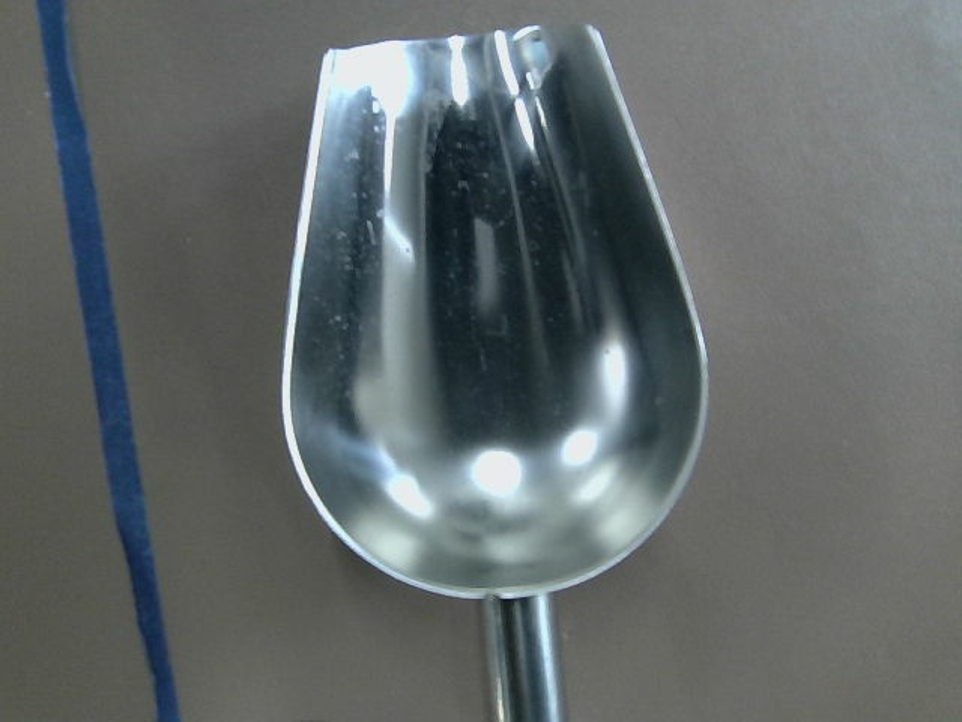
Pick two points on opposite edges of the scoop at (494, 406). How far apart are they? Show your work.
Physical size ≈ 18.9 cm
Edge pixels: (494, 32), (494, 685)
Size in the image = 685 - 32 = 653 px
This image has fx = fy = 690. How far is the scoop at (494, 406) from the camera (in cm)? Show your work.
Distance = focal length * physical size / size in the image = 690 * 18.9 / 653 = 20.0 cm
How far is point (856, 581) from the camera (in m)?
0.205
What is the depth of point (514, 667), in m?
0.203
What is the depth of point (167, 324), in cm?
20.4
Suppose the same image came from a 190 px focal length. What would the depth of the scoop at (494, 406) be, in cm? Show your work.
Distance = focal length * physical size / size in the image = 190 * 18.9 / 653 = 5.5 cm
